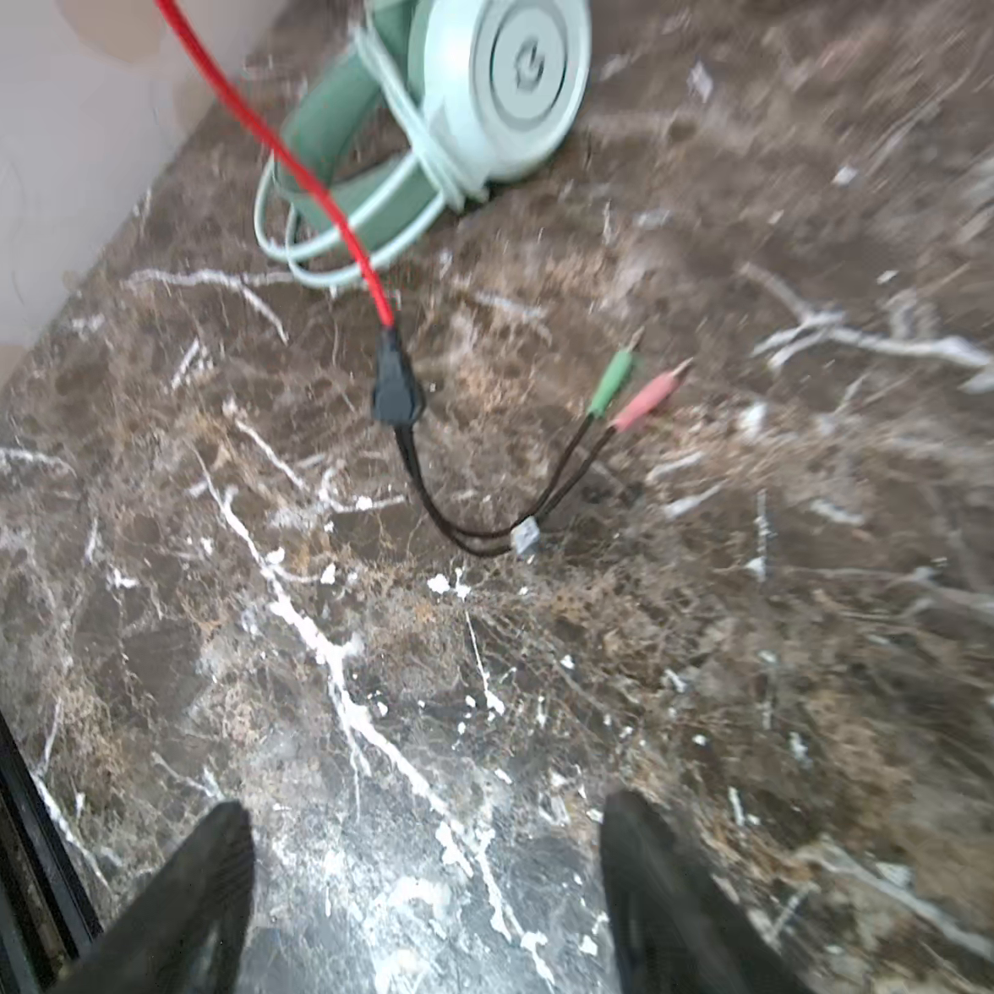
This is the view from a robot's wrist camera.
Working up from the photo's lower edge, would the white headphones be met later than the red plug?
Answer: Yes
Sliding the white headphones toward the red plug? Push it left or right, as the camera sees it?
Answer: Right
Which direction, left or right as seen in the image, should the white headphones be nudged to get it farther from the red plug?
Answer: Left
